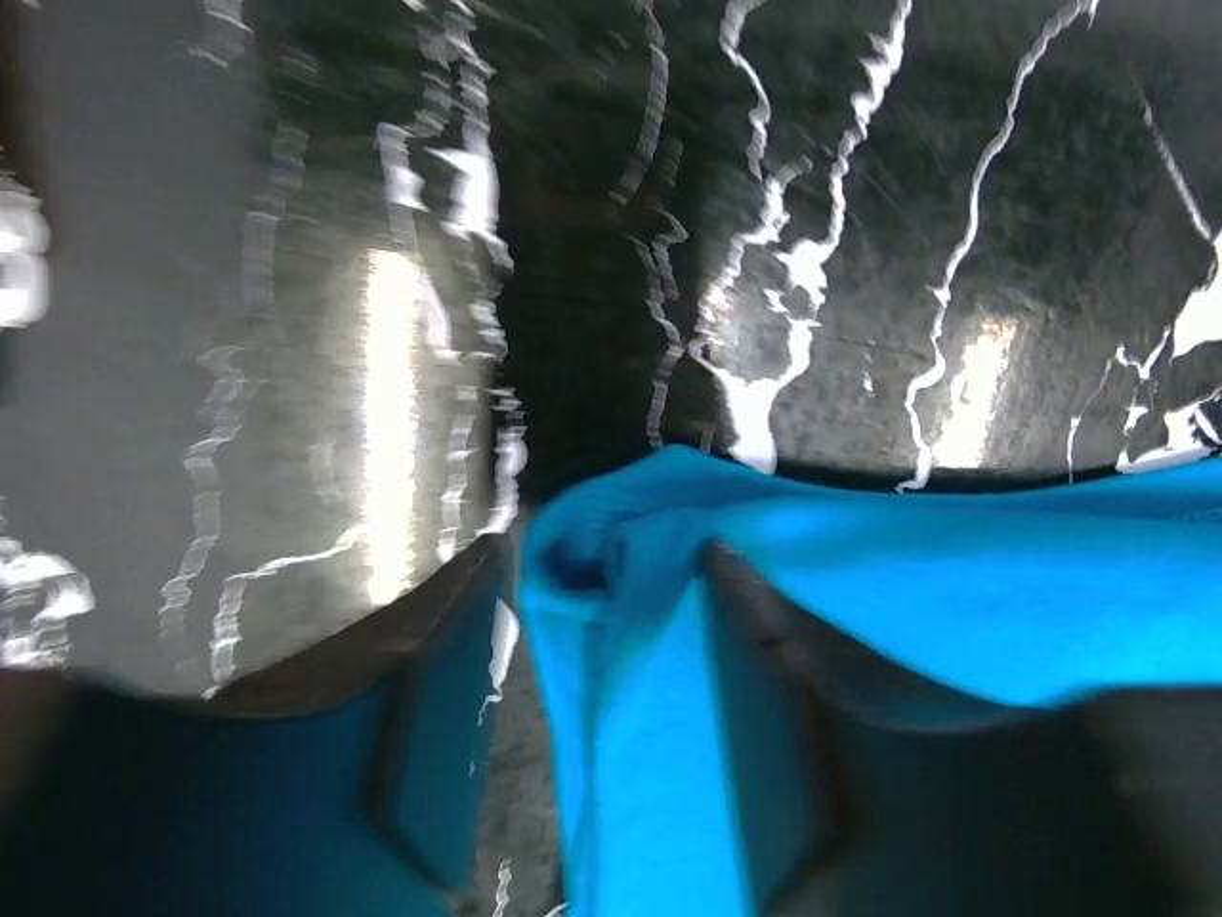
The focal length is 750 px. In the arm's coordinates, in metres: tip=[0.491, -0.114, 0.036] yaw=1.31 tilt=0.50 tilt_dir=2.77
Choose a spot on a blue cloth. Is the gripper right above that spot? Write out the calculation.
Blue cloth: at (1045, 597)
Where the gripper would land: (602, 546)
Error right in the picture ≈ 0.094 m
Error up in the picture ≈ -0.009 m
Picture right, in the arm's axes = (cos(yaw), sin(yaw)) = (cos(1.31), sin(1.31)) = (0.258, 0.966)
Picture up, in the arm's axes = (-sin(yaw), cos(yaw)) = (-0.966, 0.258)
Move = error right * picture right + error up * picture up = 0.094 * (0.258, 0.966) + (-0.009) * (-0.966, 0.258) = (0.033, 0.088) m
Goal = tip + move = (0.491, -0.114) + (0.033, 0.088) = (0.524, -0.026) m
Length of the move = sqrt(0.033^2 + 0.088^2) = 0.094 m
Lined up (within 0.02 m)? 0.094 >= 0.02, so no
